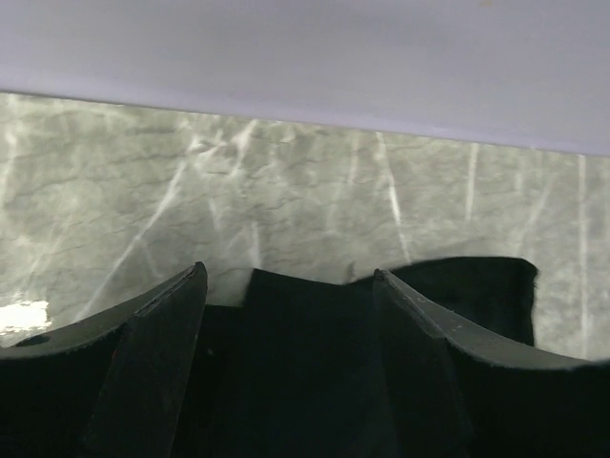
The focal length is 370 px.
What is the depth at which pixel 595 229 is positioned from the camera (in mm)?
346

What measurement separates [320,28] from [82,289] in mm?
197

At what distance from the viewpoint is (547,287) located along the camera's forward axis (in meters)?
0.302

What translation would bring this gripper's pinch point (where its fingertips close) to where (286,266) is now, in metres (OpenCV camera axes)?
(-0.003, 0.001, 0.053)

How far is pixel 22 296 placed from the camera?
0.489 feet

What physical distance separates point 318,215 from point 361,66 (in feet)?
0.344

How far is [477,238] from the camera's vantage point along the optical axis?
0.893 feet

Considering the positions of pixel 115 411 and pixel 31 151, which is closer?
pixel 115 411

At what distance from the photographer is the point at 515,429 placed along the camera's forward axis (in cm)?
5.5

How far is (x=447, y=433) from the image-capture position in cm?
7.2

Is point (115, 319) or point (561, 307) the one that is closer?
point (115, 319)

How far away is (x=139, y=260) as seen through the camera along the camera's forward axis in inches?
6.71

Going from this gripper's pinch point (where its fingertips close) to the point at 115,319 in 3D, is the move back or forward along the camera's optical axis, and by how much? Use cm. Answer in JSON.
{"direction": "back", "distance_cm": 5.9}

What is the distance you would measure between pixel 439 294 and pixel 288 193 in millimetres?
119

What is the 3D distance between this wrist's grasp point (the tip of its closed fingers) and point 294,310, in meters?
0.053

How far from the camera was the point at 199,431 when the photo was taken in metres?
0.168

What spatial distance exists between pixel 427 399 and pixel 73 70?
19.1 cm

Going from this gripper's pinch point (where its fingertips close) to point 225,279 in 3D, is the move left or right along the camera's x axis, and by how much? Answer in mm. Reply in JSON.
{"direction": "left", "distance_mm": 33}

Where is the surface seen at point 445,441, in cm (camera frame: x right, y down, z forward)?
(2.8, 4.2, 7.4)

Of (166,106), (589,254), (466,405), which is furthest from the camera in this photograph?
(589,254)

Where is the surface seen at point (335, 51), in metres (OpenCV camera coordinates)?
(0.020, -0.113, 0.232)

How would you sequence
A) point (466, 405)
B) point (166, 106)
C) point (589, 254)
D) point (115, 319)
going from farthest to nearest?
1. point (589, 254)
2. point (166, 106)
3. point (115, 319)
4. point (466, 405)

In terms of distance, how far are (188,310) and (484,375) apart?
0.096 meters

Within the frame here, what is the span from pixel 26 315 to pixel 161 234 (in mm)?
62

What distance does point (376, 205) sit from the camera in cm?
23.5

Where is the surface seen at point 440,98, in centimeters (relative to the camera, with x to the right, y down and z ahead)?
(10.0, -9.7, 27.0)

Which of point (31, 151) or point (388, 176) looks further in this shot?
point (388, 176)
